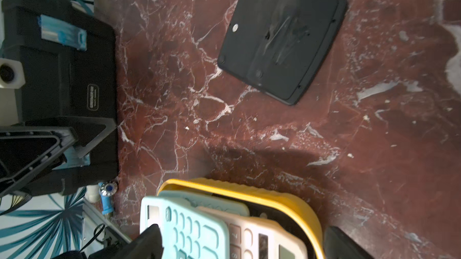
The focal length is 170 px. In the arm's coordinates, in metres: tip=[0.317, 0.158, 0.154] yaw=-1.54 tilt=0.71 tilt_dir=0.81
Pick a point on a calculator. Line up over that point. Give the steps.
Calculator: at (268, 254)
Going straight down, the gripper lands at: (301, 183)
Error right in the picture ≈ -0.018 m
Error up in the picture ≈ -0.056 m
Picture right, in the arm's axes = (cos(yaw), sin(yaw)) = (cos(-1.54), sin(-1.54)) = (0.031, -1.000)
Picture up, in the arm's axes = (-sin(yaw), cos(yaw)) = (1.000, 0.031)
Move = error right × picture right + error up × picture up = -0.018 × (0.031, -1.000) + (-0.056) × (1.000, 0.031) = (-0.057, 0.016) m
Goal = tip + move = (0.317, 0.158) + (-0.057, 0.016) = (0.260, 0.174) m
Length of the move = √((-0.057)² + 0.016²) = 0.059 m
Lined up to begin with (within 0.02 m)? 0.059 ≥ 0.02, so no
